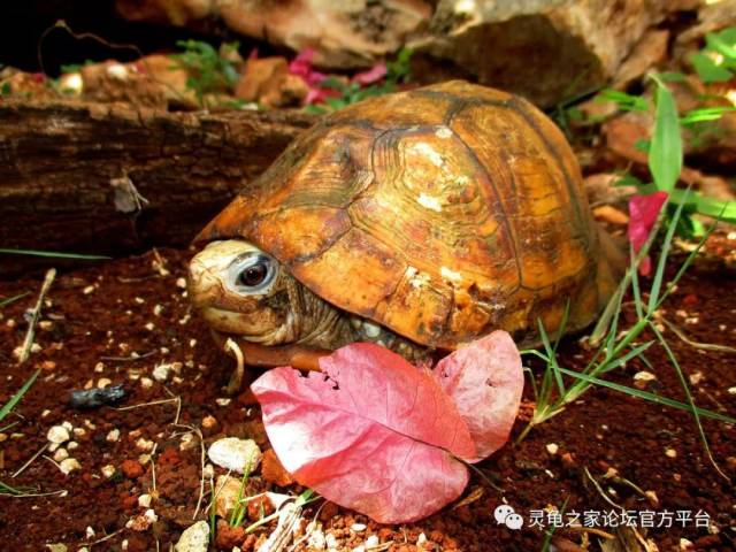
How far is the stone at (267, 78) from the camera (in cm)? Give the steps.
Endpoints: (235, 89), (309, 89)
True size ≈ 4.7 cm
Size in pixels = 309 - 235 = 74 px
Focal length ≈ 640 px
Distance from the camera = focal length × true size / size in pixels = 640 × 4.7 / 74 = 40.6 cm
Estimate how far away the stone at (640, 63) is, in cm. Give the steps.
Endpoints: (668, 29), (620, 89)
True size ≈ 4.1 cm
Size in pixels = √((668 - 620)² + (89 - 29)²) = 77 px
Distance from the camera = focal length × true size / size in pixels = 640 × 4.1 / 77 = 34.1 cm
